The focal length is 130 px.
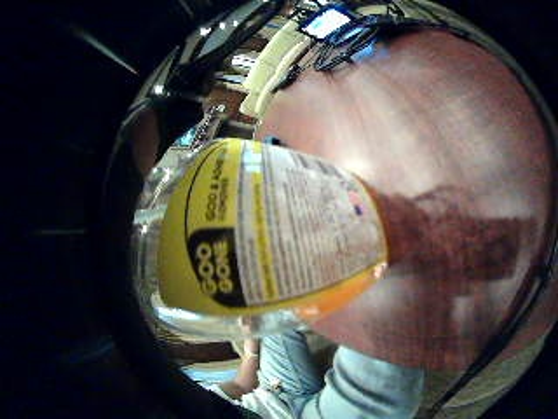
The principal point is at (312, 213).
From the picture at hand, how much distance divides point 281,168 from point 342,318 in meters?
0.150

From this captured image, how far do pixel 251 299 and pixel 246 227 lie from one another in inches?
0.85

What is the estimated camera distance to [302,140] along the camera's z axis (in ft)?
0.597

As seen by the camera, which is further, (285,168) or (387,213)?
(387,213)

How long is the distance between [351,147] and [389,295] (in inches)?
5.12

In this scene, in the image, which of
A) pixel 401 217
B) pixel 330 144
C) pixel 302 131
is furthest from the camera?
pixel 302 131

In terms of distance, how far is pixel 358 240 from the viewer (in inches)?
2.48

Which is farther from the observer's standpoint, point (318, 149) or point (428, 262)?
point (318, 149)

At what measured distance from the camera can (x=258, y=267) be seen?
0.116 feet

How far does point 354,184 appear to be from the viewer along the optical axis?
0.089 metres

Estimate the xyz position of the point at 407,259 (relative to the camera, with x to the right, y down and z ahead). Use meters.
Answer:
(0.064, 0.030, 0.074)

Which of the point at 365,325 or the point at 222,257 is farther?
the point at 365,325

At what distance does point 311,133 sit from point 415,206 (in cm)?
15.7

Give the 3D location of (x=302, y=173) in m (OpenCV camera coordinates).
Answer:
(-0.005, -0.020, 0.064)

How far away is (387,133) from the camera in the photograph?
0.081 meters

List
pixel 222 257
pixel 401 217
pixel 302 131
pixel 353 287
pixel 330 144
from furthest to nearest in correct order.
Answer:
pixel 302 131
pixel 330 144
pixel 401 217
pixel 353 287
pixel 222 257

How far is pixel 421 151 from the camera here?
6.3 centimetres

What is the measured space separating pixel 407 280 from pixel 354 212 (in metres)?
0.063

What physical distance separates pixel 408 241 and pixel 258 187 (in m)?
0.093

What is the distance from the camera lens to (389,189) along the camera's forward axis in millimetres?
85

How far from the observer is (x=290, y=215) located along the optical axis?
0.159 feet

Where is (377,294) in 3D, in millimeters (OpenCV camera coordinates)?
(53, 65, 89)

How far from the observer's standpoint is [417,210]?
0.228ft
